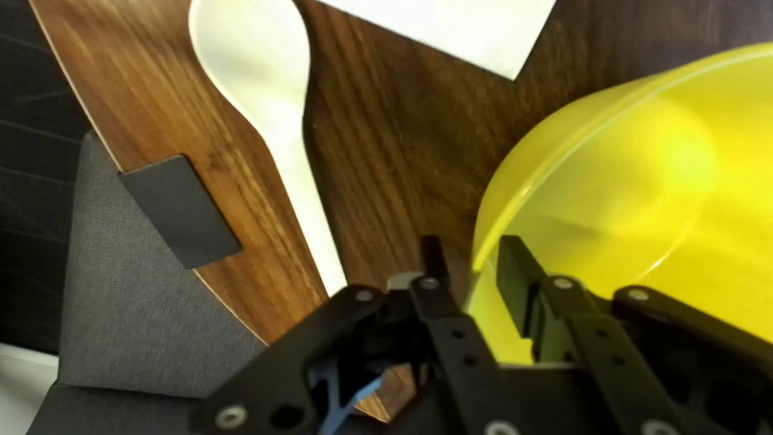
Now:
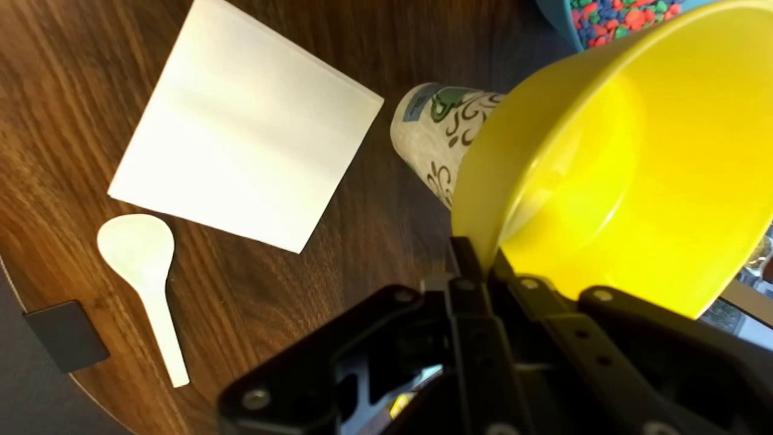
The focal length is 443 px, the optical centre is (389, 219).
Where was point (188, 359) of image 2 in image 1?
[347, 262]
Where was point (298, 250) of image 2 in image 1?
[512, 74]
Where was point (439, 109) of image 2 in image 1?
out of view
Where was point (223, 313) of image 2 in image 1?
[393, 189]
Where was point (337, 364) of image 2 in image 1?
on the gripper
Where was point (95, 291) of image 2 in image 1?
[206, 141]
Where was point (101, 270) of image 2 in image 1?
[209, 104]
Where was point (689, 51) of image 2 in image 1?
out of view
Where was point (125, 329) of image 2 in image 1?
[257, 208]
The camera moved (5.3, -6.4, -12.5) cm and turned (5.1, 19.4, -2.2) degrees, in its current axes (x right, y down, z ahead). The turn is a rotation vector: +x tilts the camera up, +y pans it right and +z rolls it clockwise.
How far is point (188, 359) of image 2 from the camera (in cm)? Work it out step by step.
Match in image 1: (347, 262)
Lens distortion: small
Corrected for the turn = (347, 262) rotated by (-5.1, -19.4, 2.2) degrees = (180, 304)
Parallax in y = 304 - 359 = -55 px
Pixels from centre = 304 - 219 = 85 px
Depth = (focal length * move down - pixels from centre * move ahead) / parallax = (443 * (-6.4) - 85 * (-12.5)) / (-55) = (-2835.2 - (-1062.5)) / (-55) = -1772.7 / (-55) = 32.2 cm
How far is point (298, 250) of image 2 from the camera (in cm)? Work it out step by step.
Match in image 1: (512, 74)
Lens distortion: small
Corrected for the turn = (512, 74) rotated by (-5.1, -19.4, 2.2) degrees = (362, 123)
Parallax in y = 123 - 250 = -127 px
Pixels from centre = 123 - 219 = -96 px
Depth = (focal length * move down - pixels from centre * move ahead) / parallax = (443 * (-6.4) - (-96) * (-12.5)) / (-127) = (-2835.2 - 1200) / (-127) = -4035.2 / (-127) = 31.8 cm
